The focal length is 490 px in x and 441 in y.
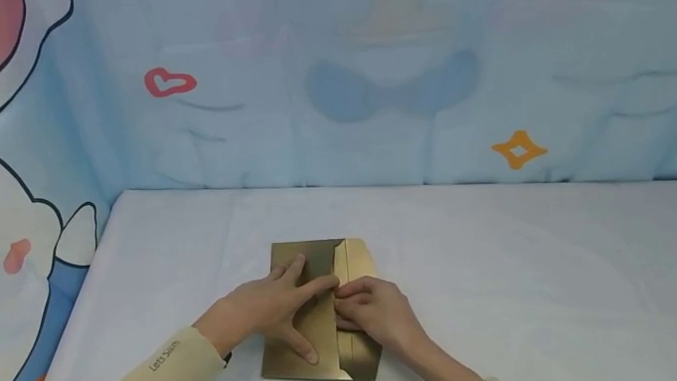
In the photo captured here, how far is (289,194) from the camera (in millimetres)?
826

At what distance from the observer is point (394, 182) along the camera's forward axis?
33.02 inches

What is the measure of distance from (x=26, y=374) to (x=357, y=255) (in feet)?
1.556

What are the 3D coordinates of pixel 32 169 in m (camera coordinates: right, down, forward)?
(-0.386, -0.029, 0.555)

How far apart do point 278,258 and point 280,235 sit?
0.046 m

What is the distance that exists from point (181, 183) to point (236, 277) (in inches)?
9.42

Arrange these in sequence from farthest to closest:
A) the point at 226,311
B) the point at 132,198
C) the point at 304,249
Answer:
the point at 132,198, the point at 304,249, the point at 226,311

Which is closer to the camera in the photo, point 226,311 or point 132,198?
point 226,311

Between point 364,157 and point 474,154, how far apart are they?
15.5cm

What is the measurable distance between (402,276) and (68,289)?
0.495 m

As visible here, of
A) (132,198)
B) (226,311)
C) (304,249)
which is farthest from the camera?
(132,198)

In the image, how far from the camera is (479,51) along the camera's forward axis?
0.609 meters

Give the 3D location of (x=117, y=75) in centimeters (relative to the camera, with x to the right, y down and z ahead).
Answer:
(-29.1, -17.2, 60.5)

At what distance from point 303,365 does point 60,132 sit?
1.573 feet

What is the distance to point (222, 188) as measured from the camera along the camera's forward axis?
0.833 m

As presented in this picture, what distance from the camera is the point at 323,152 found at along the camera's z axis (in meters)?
0.768

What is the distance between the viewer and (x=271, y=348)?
639 mm

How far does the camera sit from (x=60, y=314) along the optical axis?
643mm

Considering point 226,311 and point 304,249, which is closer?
point 226,311

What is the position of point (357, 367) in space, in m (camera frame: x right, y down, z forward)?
(0.021, 0.240, 0.626)

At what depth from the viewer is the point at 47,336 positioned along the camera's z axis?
24.04 inches

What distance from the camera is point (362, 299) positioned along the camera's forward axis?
65.6 cm
